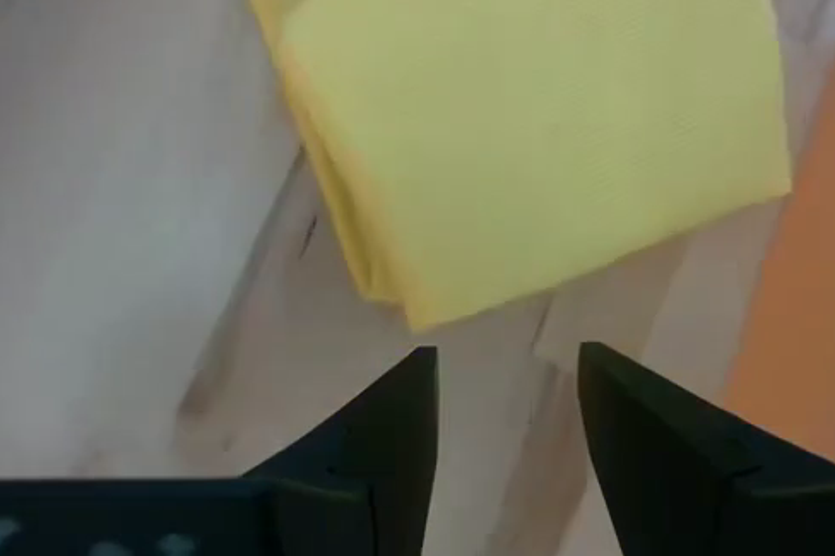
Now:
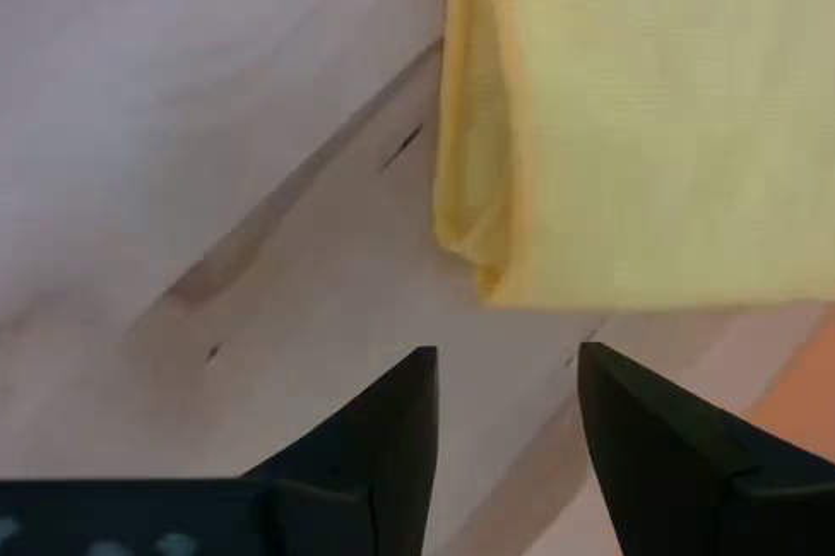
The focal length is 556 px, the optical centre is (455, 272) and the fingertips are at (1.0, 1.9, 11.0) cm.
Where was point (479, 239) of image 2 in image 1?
[385, 284]
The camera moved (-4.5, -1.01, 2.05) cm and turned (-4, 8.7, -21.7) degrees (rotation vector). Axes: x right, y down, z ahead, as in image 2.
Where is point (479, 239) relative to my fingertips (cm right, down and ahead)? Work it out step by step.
Same point in image 1: (385, 284)
Lens distortion: small
Without the rotation = (385, 284) rotated by (4, -8.7, 21.7) degrees = (307, 202)
Shift in x = 307 − 479 = -172 px
Pixels from centre = 307 − 455 = -148 px
Depth = (focal length × move right − pixels from centre × move ahead) / shift = (556 × (-4.5) − (-148) × 2.05) / (-172) = (-2502 − (-303.4)) / (-172) = -2198.6 / (-172) = 12.8 cm
Right of the camera = (x − centre x) × depth / focal length = (479 − 455) × 12.8 / 556 = 0.6 cm
Down from the camera = (y − centre y) × depth / focal length = (239 − 272) × 12.8 / 556 = -0.8 cm
Offset = (right, down, depth) − fingertips = (0.6, -0.8, 12.8) − (1.0, 1.9, 11.0) = (-0.4, -2.7, 1.8) cm
Between the fingers? no
